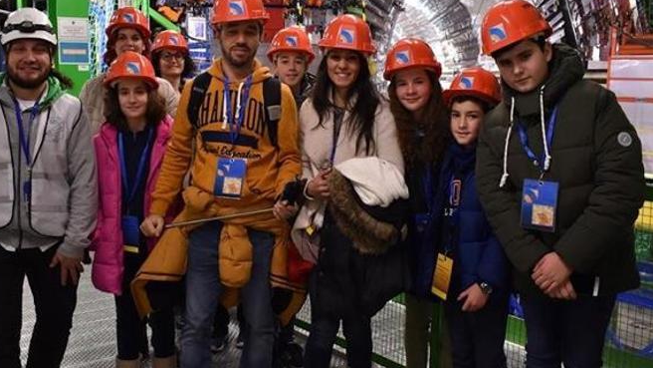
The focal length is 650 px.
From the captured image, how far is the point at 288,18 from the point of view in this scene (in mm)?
5774

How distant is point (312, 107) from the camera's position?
2.32m

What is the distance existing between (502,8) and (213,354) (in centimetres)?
212

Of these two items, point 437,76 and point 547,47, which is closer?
point 547,47

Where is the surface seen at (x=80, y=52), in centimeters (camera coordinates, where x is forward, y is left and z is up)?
(535, 205, 109)

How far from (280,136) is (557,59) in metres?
0.90

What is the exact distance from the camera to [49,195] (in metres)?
2.15

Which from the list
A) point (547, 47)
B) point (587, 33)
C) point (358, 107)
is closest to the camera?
point (547, 47)

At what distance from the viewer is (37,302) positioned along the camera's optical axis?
7.66 feet

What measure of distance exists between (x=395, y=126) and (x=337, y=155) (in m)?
0.22

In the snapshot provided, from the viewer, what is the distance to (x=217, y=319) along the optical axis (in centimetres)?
323

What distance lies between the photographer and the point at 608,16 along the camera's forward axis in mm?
4867

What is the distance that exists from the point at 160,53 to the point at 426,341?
196 centimetres

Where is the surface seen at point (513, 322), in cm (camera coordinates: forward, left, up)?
(292, -82, -61)

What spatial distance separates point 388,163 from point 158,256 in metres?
0.87

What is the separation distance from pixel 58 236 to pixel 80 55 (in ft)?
11.7

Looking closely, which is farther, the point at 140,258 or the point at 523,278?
the point at 140,258

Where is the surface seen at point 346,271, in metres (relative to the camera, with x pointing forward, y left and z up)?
(2.17, -0.07, -0.29)

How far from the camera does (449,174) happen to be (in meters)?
2.15

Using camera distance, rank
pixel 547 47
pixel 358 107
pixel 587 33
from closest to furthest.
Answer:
pixel 547 47, pixel 358 107, pixel 587 33

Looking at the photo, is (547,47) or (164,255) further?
(164,255)

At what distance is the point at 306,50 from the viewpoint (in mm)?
2941

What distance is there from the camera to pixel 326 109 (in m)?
2.30
